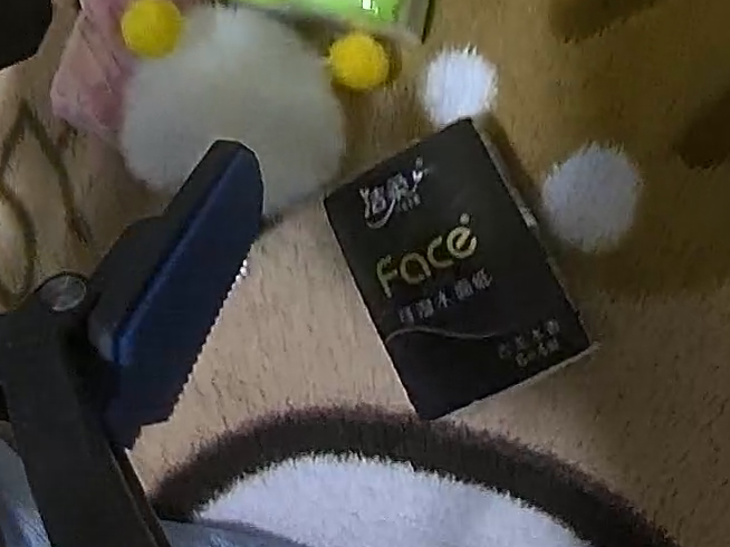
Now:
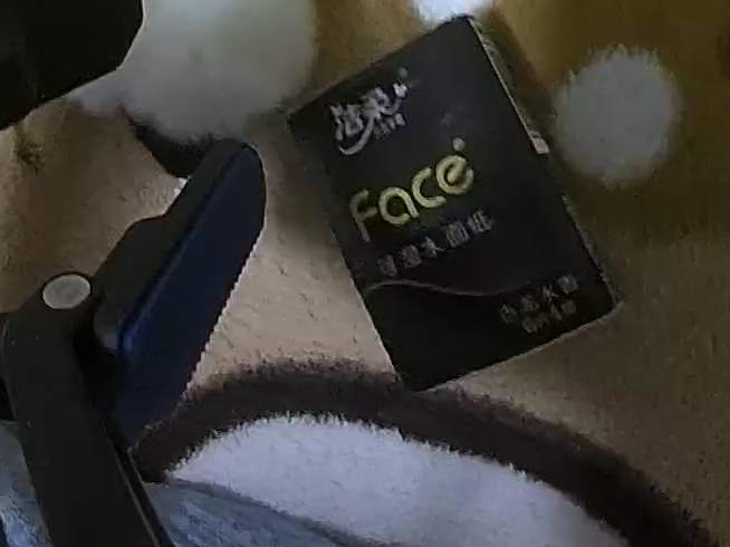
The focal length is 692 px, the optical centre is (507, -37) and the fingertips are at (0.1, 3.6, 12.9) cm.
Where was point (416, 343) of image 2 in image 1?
[428, 379]
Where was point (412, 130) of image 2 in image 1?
[427, 208]
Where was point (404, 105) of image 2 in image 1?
[420, 188]
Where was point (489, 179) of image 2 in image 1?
[489, 245]
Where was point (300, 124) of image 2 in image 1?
[333, 204]
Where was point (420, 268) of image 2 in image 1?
[432, 317]
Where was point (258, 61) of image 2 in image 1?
[297, 153]
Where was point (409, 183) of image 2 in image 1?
[424, 250]
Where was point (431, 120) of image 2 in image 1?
[443, 200]
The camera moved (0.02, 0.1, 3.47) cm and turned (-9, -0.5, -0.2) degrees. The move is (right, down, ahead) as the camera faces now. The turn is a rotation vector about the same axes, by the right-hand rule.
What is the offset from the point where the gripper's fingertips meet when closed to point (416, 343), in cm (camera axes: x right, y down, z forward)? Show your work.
In image 1: (428, 379)
Lens distortion: too large to triangulate
Estimated depth: about 11.3 cm
Right of the camera: about -1.7 cm
Down from the camera: about 7.0 cm
Offset = (right, down, depth) - fingertips = (-1.7, 7.0, 11.3) - (0.1, 3.6, 12.9) = (-1.8, 3.4, -1.6) cm
Between the fingers? no
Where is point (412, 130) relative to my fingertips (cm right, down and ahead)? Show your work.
In image 1: (427, 208)
Lens distortion: too large to triangulate
Estimated depth: about 12.5 cm
Right of the camera = (x - centre x) * depth / focal length = (412 - 507) * 12.5 / 692 = -1.7 cm
Down from the camera = (y - centre y) * depth / focal length = (130 - (-37)) * 12.5 / 692 = 3.0 cm
Offset = (right, down, depth) - fingertips = (-1.7, 3.0, 12.5) - (0.1, 3.6, 12.9) = (-1.8, -0.6, -0.4) cm
Between the fingers? yes
